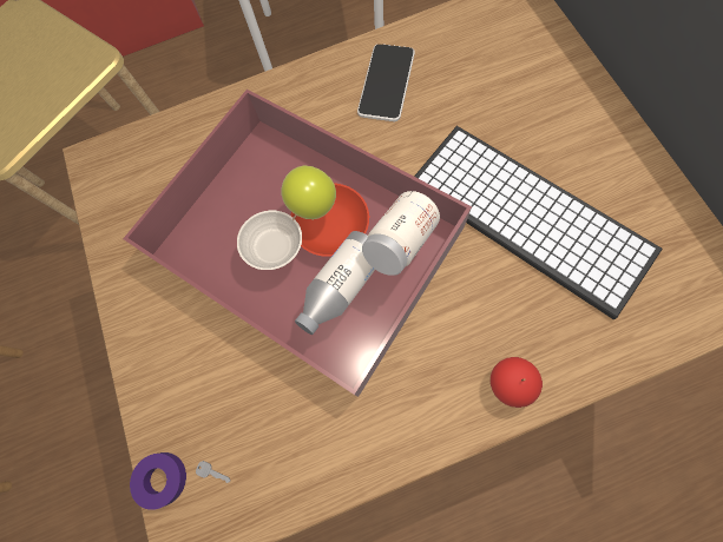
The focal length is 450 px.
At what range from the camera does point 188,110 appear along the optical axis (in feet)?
2.61

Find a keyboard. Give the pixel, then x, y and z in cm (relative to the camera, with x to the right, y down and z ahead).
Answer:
[541, 222], at (26.9, -7.3, 66.9)

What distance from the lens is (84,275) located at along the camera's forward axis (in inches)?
56.79

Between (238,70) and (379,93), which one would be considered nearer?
(379,93)

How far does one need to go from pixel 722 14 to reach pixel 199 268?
773 millimetres

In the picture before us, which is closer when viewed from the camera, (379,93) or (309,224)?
(309,224)

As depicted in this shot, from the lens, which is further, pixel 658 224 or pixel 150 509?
pixel 658 224

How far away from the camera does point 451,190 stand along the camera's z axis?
69.5cm

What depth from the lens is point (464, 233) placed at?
2.262ft

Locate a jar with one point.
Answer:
(401, 232)

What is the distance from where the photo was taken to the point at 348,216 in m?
0.70

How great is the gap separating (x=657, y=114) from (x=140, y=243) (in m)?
0.82

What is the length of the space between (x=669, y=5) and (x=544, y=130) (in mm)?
215

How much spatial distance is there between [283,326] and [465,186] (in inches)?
13.82

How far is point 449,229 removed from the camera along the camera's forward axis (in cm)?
69.0

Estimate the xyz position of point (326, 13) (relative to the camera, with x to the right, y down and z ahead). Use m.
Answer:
(-0.136, -0.989, 1.714)

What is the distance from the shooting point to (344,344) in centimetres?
64.6

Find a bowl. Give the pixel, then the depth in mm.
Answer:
[269,239], 673 mm

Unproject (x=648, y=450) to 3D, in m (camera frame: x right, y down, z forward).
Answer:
(0.756, 0.474, 1.185)

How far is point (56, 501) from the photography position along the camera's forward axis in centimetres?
123.7
